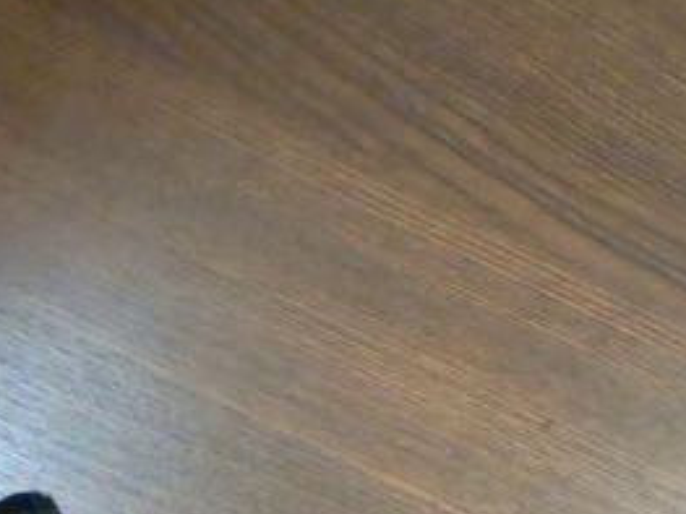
Prompt: Which of these is closer to the viewer: the surface at (418, 48) or the surface at (22, 371)?
Response: surface at (418, 48)

Prompt: Estimate, in the real 3D scene, the distance from the surface at (418, 48) to the surface at (22, 371). Give it in centimetres.
Response: 17.8

Prompt: distance camera the surface at (447, 262)
Give it in centimetres.
Response: 28.4

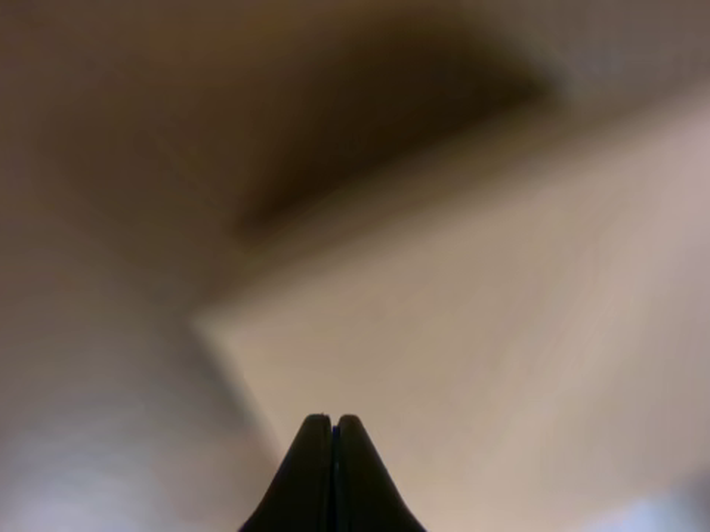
Prompt: Which of these is closer to the viewer: the surface at (661, 70) or the surface at (2, 93)?
Response: surface at (2, 93)

Prompt: Estimate, in the real 3D scene, the distance from the surface at (642, 204) to the surface at (661, 70). Give it in centimetres.
Response: 11.8

Prompt: distance camera the surface at (542, 86)
Give it in centimetres.
Response: 23.4

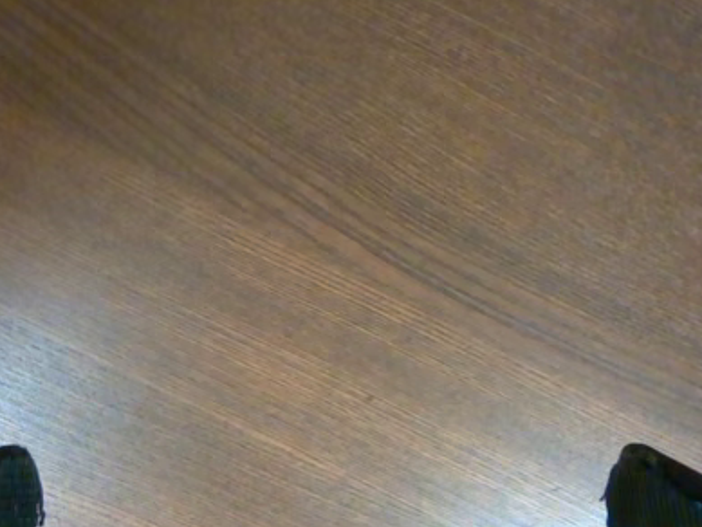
Prompt: Which of these is closer to the viewer: the surface at (621, 482) or the surface at (76, 520)?
Response: surface at (621, 482)

Prompt: Estimate, in the real 3D scene, the distance from the surface at (560, 385) to the surface at (621, 482). Give it in centimetres.
Response: 21.0

Prompt: distance camera the surface at (670, 130)
Give it in centimetres.
Response: 27.5

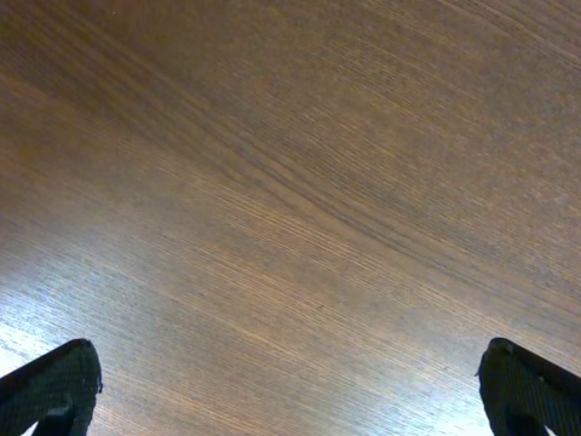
Prompt: Estimate, in the real 3D scene, the distance from the surface at (274, 383) to the surface at (314, 22). Give it in centimetres.
Response: 26.4

Prompt: distance camera the surface at (35, 250)
Give it in centimetres.
Response: 29.3

